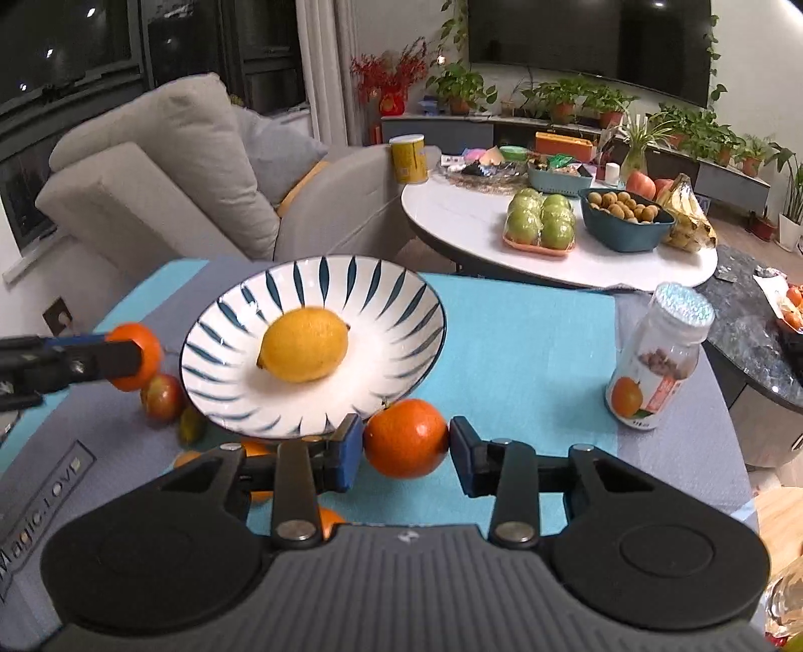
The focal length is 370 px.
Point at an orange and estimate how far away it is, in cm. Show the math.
Location: (405, 442)
Edges: (370, 462), (443, 419)
Span in pixels = sqrt((443 - 370)^2 + (462 - 419)^2) = 85 px
Real span ≈ 3.2 cm
Depth = focal length * real span / span in pixels = 370 * 3.2 / 85 = 13.9 cm
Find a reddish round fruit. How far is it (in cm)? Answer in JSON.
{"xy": [138, 333], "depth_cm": 16.3}
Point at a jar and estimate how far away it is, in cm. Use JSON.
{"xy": [659, 358], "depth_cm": 17.2}
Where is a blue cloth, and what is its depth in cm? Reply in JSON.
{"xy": [525, 365], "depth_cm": 25.2}
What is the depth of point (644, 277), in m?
0.541
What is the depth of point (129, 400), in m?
0.235
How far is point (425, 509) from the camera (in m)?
0.178
